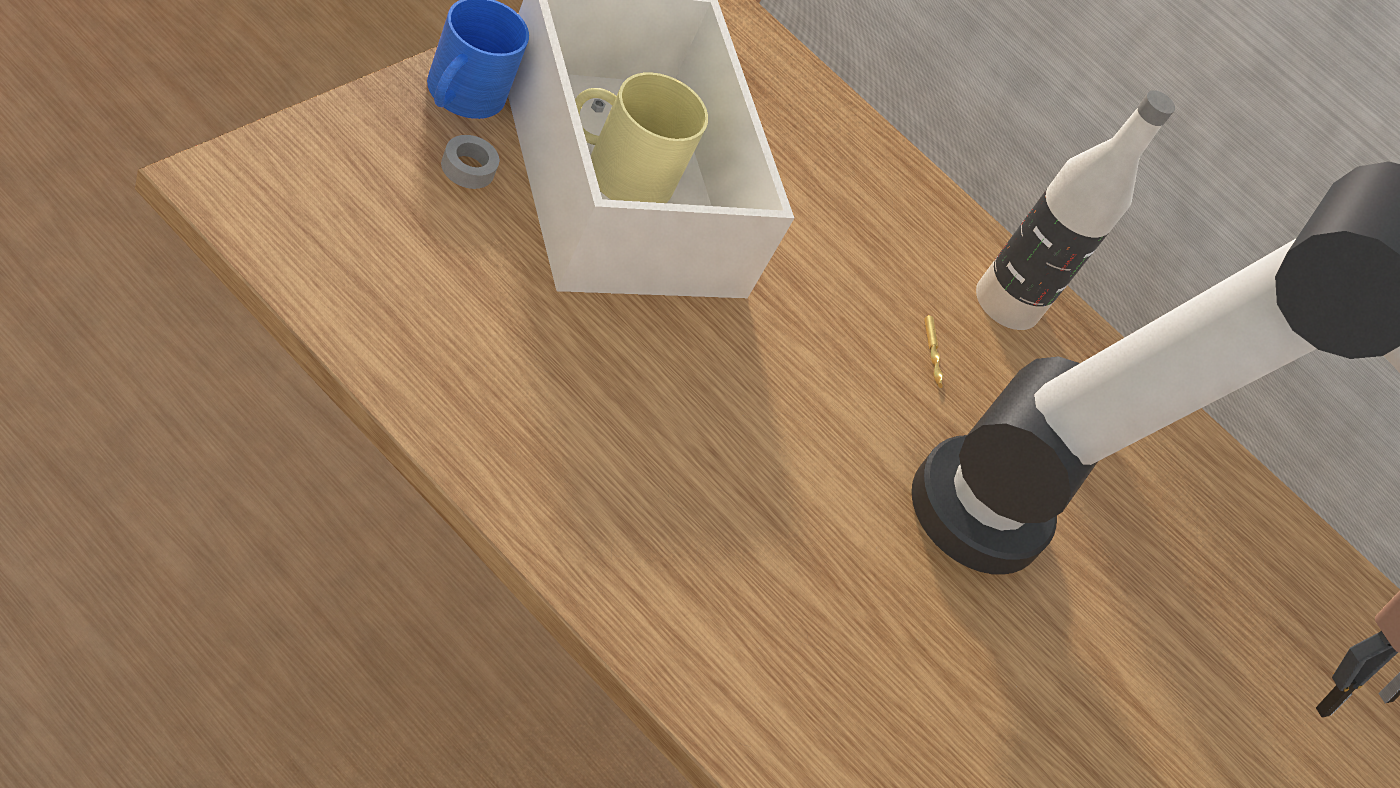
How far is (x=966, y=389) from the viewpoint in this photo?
5.731 feet

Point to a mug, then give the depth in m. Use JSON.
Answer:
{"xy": [640, 151], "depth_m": 1.670}

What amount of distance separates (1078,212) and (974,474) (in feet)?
1.042

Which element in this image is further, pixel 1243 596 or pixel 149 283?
pixel 149 283

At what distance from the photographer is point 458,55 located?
1665mm

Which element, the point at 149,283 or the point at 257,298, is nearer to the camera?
the point at 257,298

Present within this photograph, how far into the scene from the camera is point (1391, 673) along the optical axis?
1720mm

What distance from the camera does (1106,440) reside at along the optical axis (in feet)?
4.831

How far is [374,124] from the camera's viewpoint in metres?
1.675

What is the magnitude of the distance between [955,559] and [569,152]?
0.517m

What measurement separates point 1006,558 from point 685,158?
492mm

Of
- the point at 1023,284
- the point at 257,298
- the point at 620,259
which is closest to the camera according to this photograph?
the point at 257,298

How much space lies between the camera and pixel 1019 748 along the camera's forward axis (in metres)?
1.503

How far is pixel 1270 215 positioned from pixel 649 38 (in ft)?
2.494

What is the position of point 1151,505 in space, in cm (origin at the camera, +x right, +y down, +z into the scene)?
(45.3, 11.2, 174.2)

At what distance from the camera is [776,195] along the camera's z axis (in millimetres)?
1640

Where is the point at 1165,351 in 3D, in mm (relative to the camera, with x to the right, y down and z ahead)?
(374, -34, 1396)

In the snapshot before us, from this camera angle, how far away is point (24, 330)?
228.7 cm
